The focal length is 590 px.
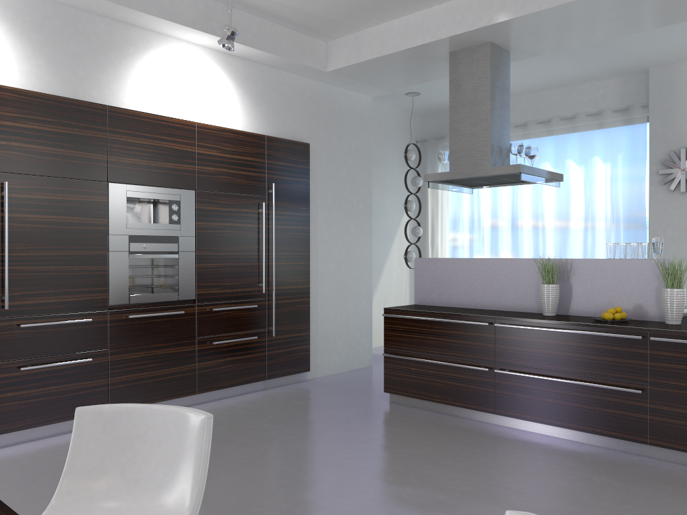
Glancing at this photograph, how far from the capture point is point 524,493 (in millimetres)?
3319

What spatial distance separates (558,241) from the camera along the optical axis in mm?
7720

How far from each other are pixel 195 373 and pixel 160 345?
1.46 feet

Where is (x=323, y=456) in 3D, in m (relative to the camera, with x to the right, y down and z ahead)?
(-0.14, 1.32, 3.94)

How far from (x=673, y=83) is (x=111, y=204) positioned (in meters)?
6.15

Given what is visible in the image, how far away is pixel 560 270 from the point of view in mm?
4737

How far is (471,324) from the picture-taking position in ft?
15.6

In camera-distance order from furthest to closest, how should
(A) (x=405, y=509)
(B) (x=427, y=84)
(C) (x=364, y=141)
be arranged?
(B) (x=427, y=84), (C) (x=364, y=141), (A) (x=405, y=509)

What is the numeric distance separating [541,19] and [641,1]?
0.71 meters

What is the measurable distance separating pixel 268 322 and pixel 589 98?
4984 mm

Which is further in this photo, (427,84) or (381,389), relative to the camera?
(427,84)

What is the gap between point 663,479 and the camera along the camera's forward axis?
3533 millimetres

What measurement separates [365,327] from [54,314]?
142 inches

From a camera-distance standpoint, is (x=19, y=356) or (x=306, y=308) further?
(x=306, y=308)

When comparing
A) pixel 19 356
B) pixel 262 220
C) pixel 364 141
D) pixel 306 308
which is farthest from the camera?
pixel 364 141

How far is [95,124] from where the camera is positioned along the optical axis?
456cm

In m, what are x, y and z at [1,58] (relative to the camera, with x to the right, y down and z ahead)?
(-2.37, -1.38, 4.12)

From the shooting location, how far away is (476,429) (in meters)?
4.53

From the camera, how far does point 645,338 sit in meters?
3.88

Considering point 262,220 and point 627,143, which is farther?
point 627,143

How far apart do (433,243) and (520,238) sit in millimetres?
1388

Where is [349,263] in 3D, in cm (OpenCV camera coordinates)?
(7, 7, 681)

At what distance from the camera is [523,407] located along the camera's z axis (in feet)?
14.6
